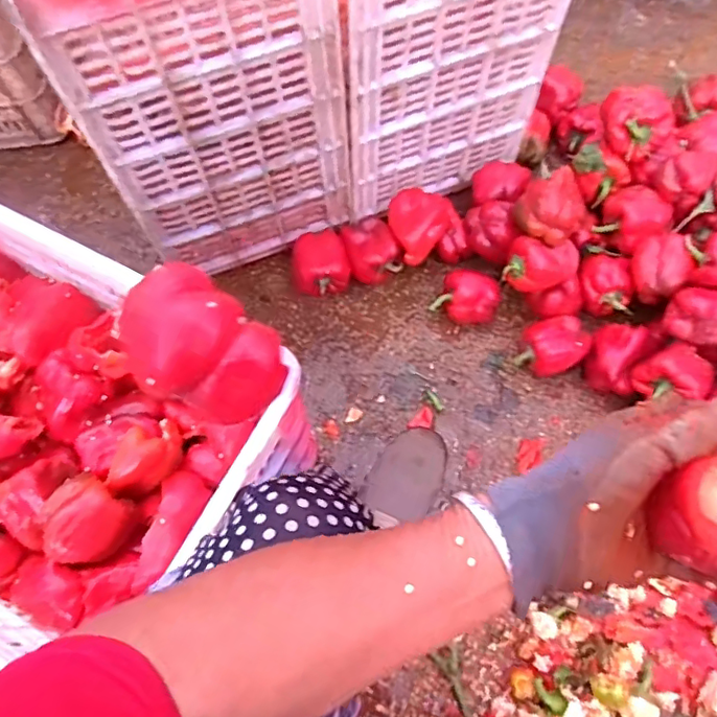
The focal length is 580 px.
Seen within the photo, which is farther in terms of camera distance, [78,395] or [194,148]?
[194,148]

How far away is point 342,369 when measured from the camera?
88.1 cm

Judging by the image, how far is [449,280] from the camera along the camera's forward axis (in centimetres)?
87.2

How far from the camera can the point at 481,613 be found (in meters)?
0.290

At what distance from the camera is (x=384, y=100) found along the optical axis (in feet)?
2.416

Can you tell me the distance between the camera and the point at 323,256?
2.848 feet

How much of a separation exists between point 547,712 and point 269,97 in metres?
0.783

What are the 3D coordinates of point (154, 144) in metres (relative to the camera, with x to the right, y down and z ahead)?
(-0.236, -0.247, 0.675)

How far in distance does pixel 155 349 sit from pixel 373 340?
0.600 m

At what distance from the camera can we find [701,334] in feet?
2.452

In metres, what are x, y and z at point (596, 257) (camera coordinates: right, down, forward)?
(0.351, -0.149, 0.862)

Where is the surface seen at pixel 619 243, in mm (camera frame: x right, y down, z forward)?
(381, -169, 855)

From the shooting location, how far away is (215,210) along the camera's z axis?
31.49 inches

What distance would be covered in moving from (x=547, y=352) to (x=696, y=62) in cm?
73.0

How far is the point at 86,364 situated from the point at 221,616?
42.8 centimetres

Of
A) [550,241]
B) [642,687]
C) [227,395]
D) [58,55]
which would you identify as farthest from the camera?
[550,241]

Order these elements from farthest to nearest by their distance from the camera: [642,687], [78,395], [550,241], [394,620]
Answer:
[550,241] → [642,687] → [78,395] → [394,620]

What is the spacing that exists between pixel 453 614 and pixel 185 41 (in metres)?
0.574

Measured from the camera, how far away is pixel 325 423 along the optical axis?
84.7 cm

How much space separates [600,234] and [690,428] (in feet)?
2.276

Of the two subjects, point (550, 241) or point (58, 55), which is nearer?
point (58, 55)

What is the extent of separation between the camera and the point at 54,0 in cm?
50.1
